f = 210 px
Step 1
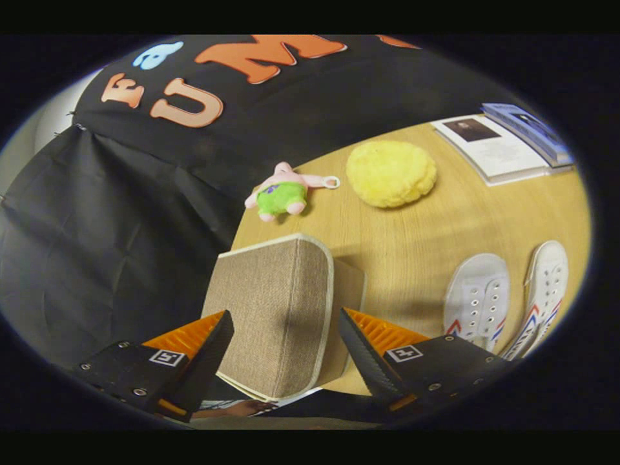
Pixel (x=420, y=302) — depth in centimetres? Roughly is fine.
28 cm
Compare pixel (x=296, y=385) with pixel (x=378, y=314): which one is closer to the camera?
Pixel (x=296, y=385)
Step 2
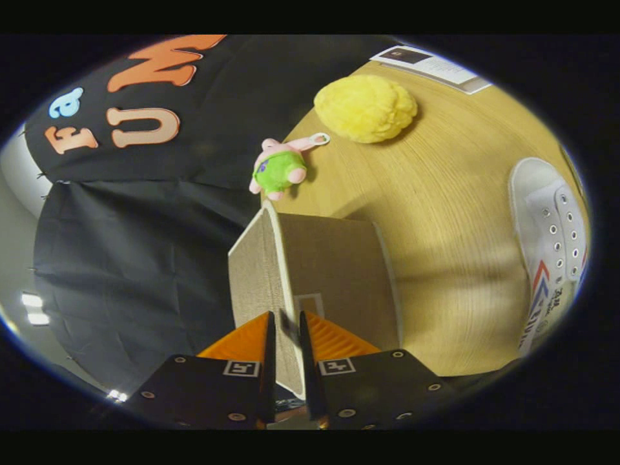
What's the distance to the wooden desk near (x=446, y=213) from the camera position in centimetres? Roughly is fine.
22 cm
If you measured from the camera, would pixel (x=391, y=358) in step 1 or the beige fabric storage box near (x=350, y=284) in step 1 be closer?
Pixel (x=391, y=358) in step 1
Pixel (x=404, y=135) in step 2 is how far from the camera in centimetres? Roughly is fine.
26 cm
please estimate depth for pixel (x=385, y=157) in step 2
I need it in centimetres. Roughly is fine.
30 cm
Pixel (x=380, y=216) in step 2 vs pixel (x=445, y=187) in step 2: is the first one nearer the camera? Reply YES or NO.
NO
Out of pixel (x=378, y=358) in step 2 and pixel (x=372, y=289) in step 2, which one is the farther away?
Pixel (x=372, y=289) in step 2
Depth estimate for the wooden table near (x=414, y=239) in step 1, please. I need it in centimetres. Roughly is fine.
33 cm
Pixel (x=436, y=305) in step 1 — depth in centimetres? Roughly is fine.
26 cm
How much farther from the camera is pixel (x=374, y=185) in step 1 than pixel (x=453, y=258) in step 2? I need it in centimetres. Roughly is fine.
15 cm
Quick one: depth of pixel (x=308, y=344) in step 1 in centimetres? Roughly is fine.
20 cm
